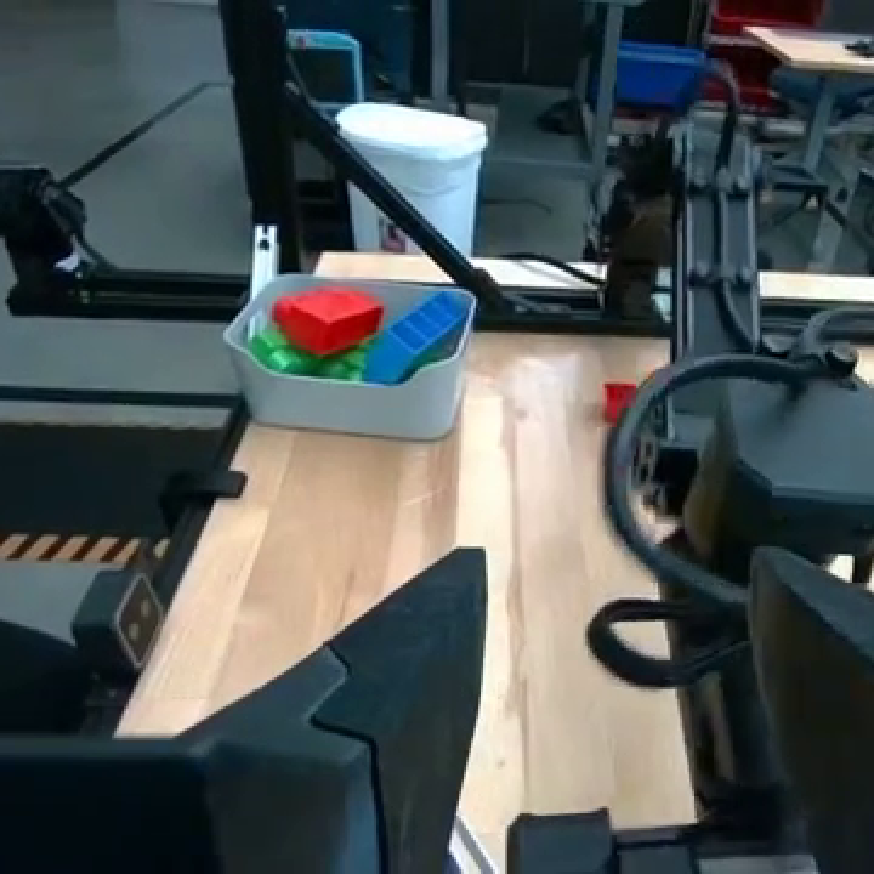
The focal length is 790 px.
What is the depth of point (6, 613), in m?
1.518
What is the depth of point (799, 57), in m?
2.980
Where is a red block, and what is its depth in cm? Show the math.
Pixel: (331, 316)
Edge pixels: (275, 320), (379, 320)
Size in the image = 379 − 275 = 104 px
Real size ≈ 8.6 cm
Depth = focal length × real size / size in the image = 790 × 8.6 / 104 = 65.3 cm
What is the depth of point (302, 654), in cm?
48.9
